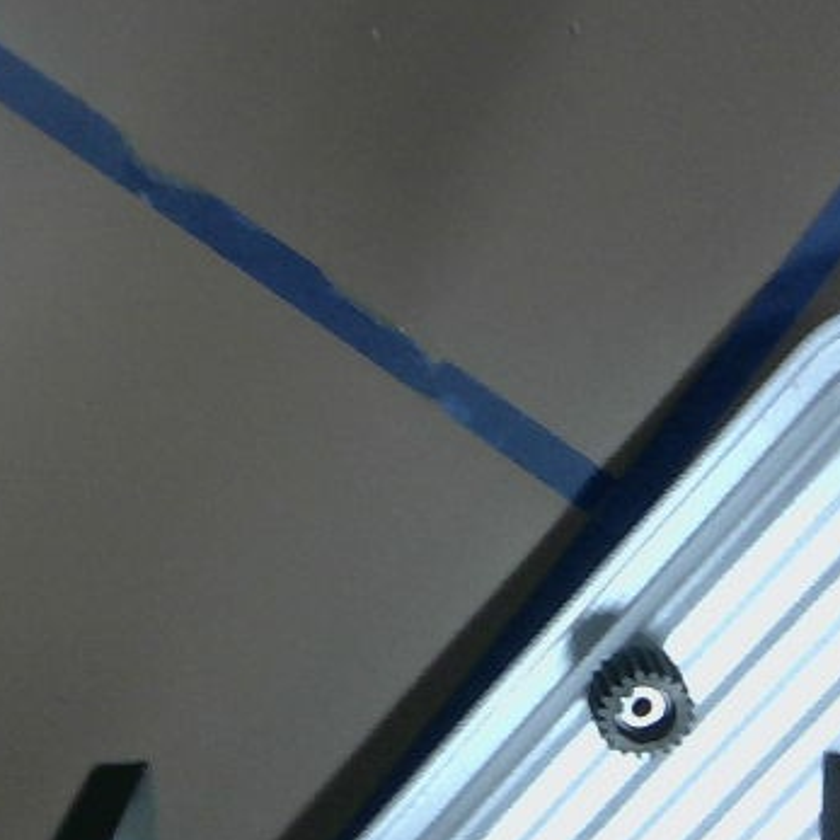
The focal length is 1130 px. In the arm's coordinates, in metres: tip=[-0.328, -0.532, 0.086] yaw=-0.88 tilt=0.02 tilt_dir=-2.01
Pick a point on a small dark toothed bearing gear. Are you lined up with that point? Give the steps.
Small dark toothed bearing gear: at (642, 708)
Going straight down, the gripper lands at: (448, 591)
Gap right in the image ≈ 0.041 m
Gap up in the image ≈ -0.024 m
Image right, in the arm's axes = (cos(yaw), sin(yaw)) = (cos(-0.88), sin(-0.88)) = (0.637, -0.771)
Image up, in the arm's axes = (-sin(yaw), cos(yaw)) = (0.771, 0.637)
Move = gap right · image right + gap up · image up = 0.041 · (0.637, -0.771) + (-0.024) · (0.771, 0.637) = (0.008, -0.047) m
Target = tip + move = (-0.328, -0.532) + (0.008, -0.047) = (-0.320, -0.579) m
Distance to move = √(0.008² + (-0.047)²) = 0.048 m
Lined up (within 0.02 m)? 0.048 ≥ 0.02, so no
